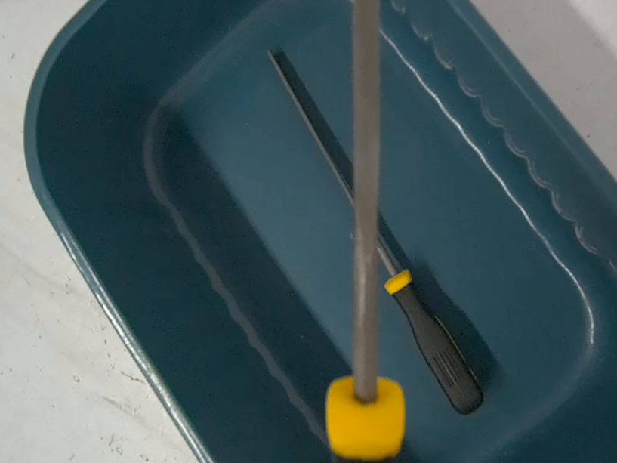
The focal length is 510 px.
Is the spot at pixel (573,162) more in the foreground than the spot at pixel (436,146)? yes
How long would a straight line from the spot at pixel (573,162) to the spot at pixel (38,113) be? Close to 19.8cm.
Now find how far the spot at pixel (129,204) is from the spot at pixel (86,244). They're about 4.3cm apart.
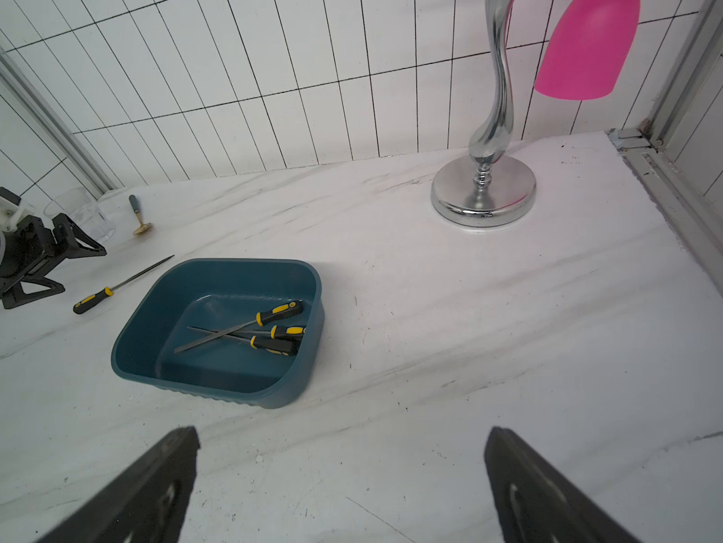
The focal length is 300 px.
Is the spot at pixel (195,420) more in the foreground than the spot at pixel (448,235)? yes
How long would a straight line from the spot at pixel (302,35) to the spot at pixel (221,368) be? Close to 50.6cm.
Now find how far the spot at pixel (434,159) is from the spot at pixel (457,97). They're about 10.1cm apart.
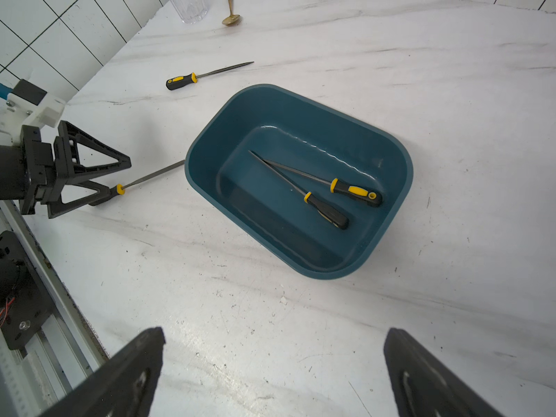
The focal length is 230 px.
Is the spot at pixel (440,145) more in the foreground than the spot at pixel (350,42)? yes
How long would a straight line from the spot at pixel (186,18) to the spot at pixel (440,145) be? Close to 59.0cm.
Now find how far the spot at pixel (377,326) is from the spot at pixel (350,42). They're about 41.2cm apart.
